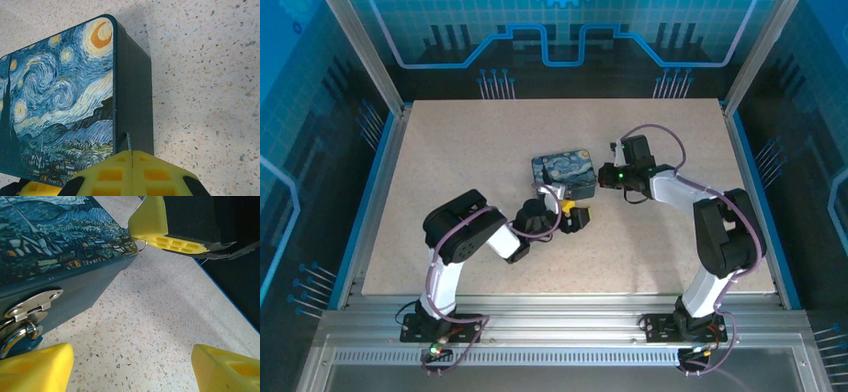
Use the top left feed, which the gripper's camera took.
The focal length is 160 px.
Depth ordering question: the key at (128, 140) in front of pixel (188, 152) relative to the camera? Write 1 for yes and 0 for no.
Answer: 1
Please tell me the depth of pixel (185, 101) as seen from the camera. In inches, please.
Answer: I'd say 6.1 in.
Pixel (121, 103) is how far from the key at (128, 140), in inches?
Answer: Close to 1.1 in.
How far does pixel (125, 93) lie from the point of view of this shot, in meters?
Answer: Close to 0.120 m.
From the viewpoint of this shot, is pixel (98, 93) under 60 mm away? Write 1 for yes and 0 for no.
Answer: 0
